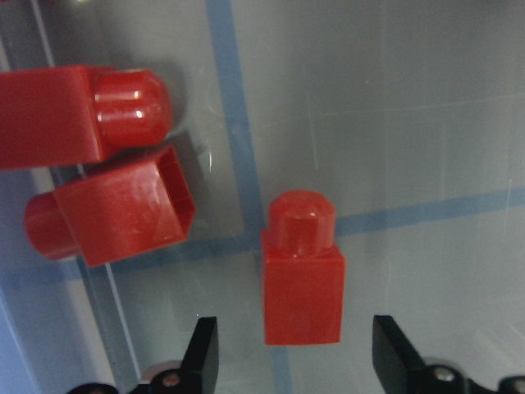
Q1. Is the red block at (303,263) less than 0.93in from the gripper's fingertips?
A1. No

